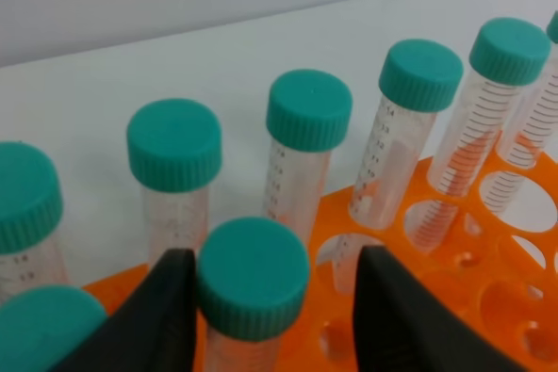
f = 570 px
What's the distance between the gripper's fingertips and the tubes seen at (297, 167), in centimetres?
Estimated at 4.0 centimetres.

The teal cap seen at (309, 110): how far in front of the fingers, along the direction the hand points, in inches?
That'd be 1.2 inches.

